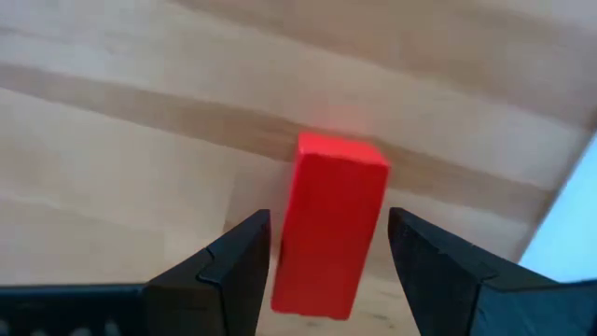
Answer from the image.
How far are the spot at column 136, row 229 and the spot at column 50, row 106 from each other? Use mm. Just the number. 58
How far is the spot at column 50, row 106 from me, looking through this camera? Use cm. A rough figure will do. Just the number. 11
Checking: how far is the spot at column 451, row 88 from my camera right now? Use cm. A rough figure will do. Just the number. 12
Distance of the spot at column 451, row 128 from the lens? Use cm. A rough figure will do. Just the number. 12
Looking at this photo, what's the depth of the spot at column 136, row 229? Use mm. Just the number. 131
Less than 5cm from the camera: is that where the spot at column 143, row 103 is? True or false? false
